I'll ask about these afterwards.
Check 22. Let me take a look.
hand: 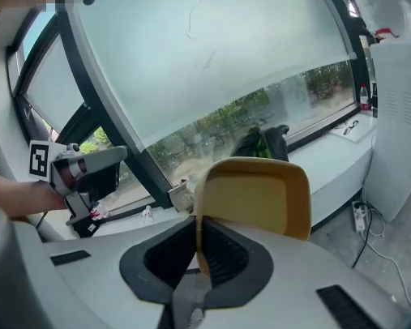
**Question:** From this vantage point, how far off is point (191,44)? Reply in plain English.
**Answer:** Its depth is about 412 mm.

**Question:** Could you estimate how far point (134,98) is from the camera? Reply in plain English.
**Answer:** Point (134,98) sits about 511 mm away.

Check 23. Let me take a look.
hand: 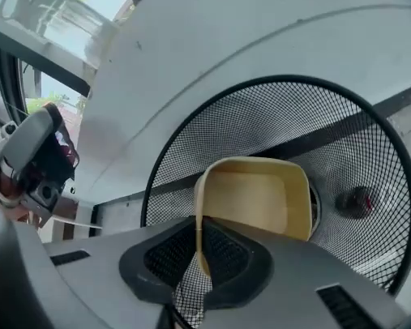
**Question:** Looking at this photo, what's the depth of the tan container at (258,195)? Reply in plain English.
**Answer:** I'd estimate 149 mm.

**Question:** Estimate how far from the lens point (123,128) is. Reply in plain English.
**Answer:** Point (123,128) sits about 191 mm away.

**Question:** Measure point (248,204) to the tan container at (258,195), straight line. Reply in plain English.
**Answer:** 18 mm

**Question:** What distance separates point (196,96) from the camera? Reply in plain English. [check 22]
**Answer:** It's 537 mm away.

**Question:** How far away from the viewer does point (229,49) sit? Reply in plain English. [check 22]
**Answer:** That's 432 mm.

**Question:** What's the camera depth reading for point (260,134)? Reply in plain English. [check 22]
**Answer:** It's 442 mm away.

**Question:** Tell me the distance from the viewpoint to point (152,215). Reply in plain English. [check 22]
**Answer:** 701 mm or so.

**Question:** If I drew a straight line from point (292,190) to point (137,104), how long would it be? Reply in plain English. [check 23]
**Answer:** Close to 259 mm.

